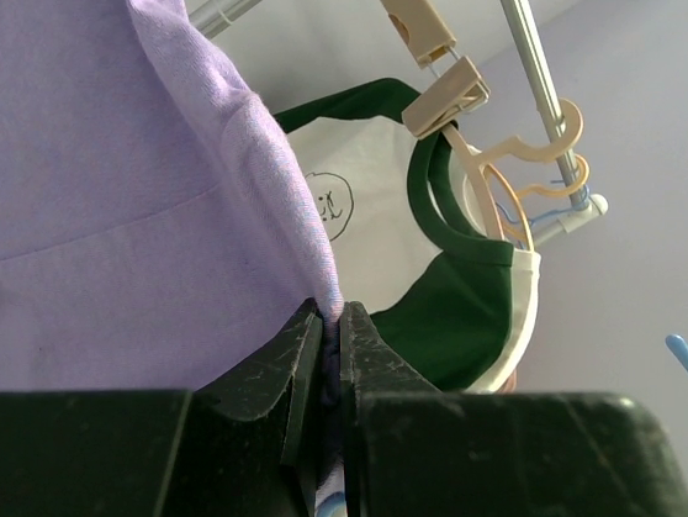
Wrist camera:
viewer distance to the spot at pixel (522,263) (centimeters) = 53
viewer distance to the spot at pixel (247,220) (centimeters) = 15
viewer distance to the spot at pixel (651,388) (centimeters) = 57
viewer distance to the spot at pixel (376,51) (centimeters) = 72
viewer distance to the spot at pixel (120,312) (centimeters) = 17
